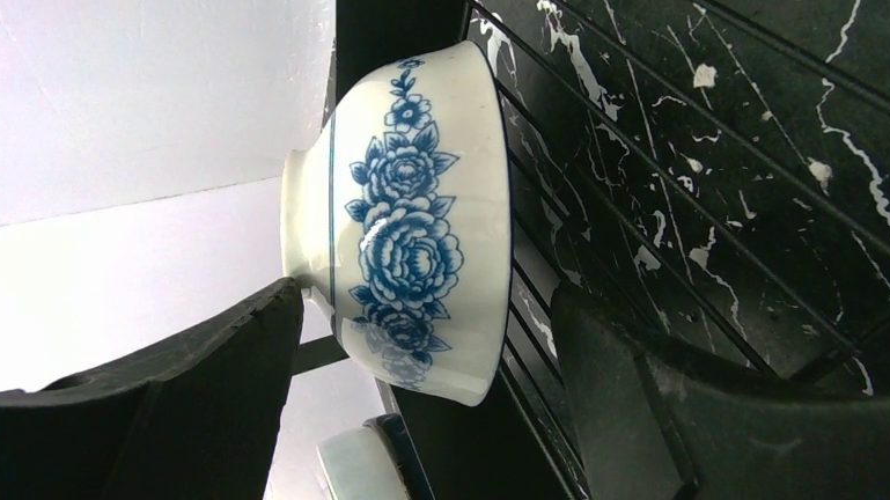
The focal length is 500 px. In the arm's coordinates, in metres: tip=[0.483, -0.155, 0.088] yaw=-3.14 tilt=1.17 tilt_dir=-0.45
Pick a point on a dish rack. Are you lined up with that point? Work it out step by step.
Dish rack: at (716, 76)
Spot straight below the gripper: (604, 240)
Gap right in the picture ~ 0.028 m
Gap up in the picture ~ 0.061 m
Picture right, in the arm's axes = (cos(yaw), sin(yaw)) = (cos(-3.14), sin(-3.14)) = (-1.000, -0.002)
Picture up, in the arm's axes = (-sin(yaw), cos(yaw)) = (0.002, -1.000)
Move = gap right * picture right + gap up * picture up = 0.028 * (-1.000, -0.002) + 0.061 * (0.002, -1.000) = (-0.028, -0.061) m
Target = tip + move = (0.483, -0.155) + (-0.028, -0.061) = (0.455, -0.216) m
Distance to move = sqrt((-0.028)**2 + (-0.061)**2) = 0.067 m
Lined up (within 0.02 m)? 0.067 >= 0.02, so no
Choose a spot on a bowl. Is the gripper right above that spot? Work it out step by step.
Bowl: at (396, 190)
Spot straight below the gripper: (604, 240)
Gap right in the picture ~ 0.009 m, after correcting for the viewing angle (in raw pixels, the point is left of the landing spot)
Gap up in the picture ~ 0.036 m
Picture right, in the arm's axes = (cos(yaw), sin(yaw)) = (cos(-3.14), sin(-3.14)) = (-1.000, -0.002)
Picture up, in the arm's axes = (-sin(yaw), cos(yaw)) = (0.002, -1.000)
Move = gap right * picture right + gap up * picture up = 0.009 * (-1.000, -0.002) + 0.036 * (0.002, -1.000) = (-0.009, -0.036) m
Target = tip + move = (0.483, -0.155) + (-0.009, -0.036) = (0.474, -0.191) m
Distance to move = sqrt((-0.009)**2 + (-0.036)**2) = 0.037 m
Lined up (within 0.02 m)? 0.037 >= 0.02, so no
